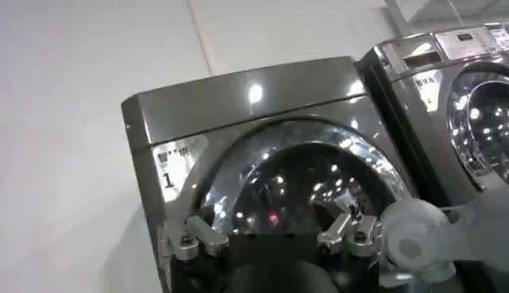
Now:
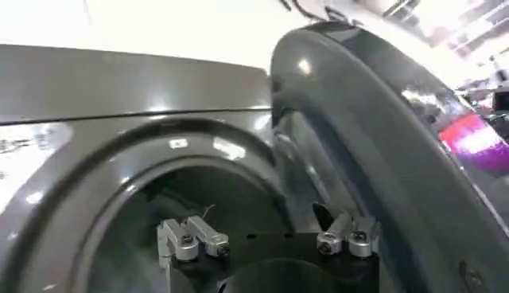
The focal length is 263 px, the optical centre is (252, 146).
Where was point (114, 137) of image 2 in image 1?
[236, 139]
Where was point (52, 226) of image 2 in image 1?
[206, 203]
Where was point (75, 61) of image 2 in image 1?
[202, 88]
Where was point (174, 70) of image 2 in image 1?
[269, 77]
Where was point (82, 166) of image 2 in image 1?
[217, 163]
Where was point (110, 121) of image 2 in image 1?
[229, 128]
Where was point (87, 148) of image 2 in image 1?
[218, 150]
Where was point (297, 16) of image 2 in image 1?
out of view
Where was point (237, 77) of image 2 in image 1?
[324, 70]
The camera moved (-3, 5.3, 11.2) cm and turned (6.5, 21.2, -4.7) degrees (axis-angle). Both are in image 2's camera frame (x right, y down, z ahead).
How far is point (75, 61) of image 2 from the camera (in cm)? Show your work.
In image 1: (202, 88)
Lens distortion: small
With the camera's turn undone = (202, 88) rotated by (-6.5, -21.2, 4.7) degrees = (95, 104)
Disparity in y = 104 - 61 = 43 px
Pixels from centre = 104 - 146 = -42 px
Depth = (focal length × move down - pixels from centre × move ahead) / disparity = (263 × 5.3 - (-42) × 11.2) / 43 = (1393.9 - (-470.4)) / 43 = 1864.3 / 43 = 43.4 cm
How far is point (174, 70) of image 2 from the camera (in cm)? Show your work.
In image 1: (269, 77)
Lens distortion: small
With the camera's turn undone = (269, 77) rotated by (-6.5, -21.2, 4.7) degrees = (174, 104)
Disparity in y = 104 - 70 = 34 px
Pixels from centre = 104 - 146 = -42 px
Depth = (focal length × move down - pixels from centre × move ahead) / disparity = (263 × 5.3 - (-42) × 11.2) / 34 = (1393.9 - (-470.4)) / 34 = 1864.3 / 34 = 54.8 cm
